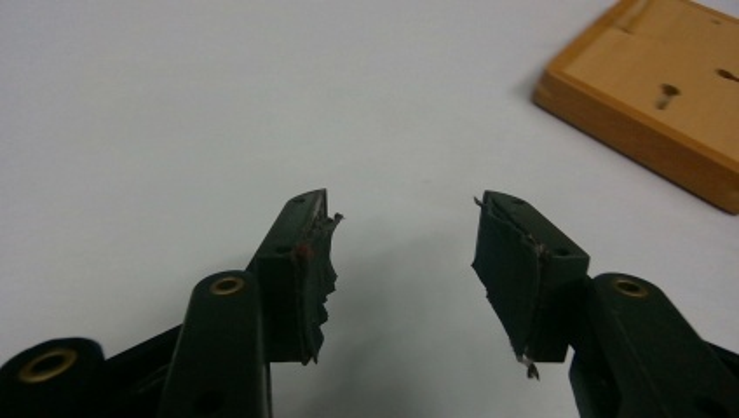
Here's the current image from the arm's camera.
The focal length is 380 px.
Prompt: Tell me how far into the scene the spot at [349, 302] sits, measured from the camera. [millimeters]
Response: 143 millimeters.

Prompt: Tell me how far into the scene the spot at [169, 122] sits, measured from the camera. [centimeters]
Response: 18.9 centimeters.

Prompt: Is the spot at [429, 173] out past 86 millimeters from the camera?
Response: Yes.

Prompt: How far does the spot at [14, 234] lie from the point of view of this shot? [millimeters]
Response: 147 millimeters.

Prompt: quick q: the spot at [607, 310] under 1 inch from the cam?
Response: No.

